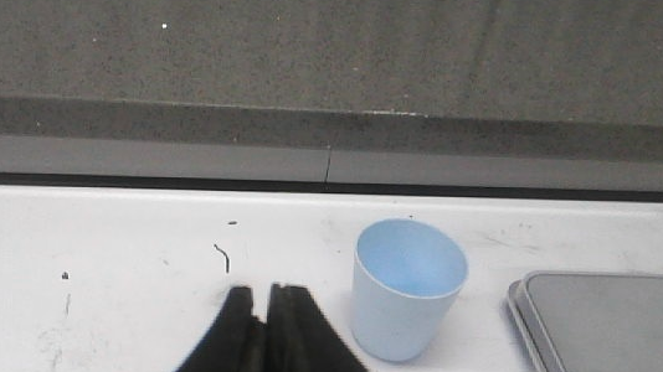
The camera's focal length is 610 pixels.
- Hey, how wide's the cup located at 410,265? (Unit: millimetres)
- 65 mm
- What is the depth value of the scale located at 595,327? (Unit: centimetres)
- 42.8 cm
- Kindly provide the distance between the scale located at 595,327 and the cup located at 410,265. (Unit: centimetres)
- 13.1 cm
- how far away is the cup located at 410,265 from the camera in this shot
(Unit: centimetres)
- 45.2 cm
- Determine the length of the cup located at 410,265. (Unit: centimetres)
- 10.1 cm
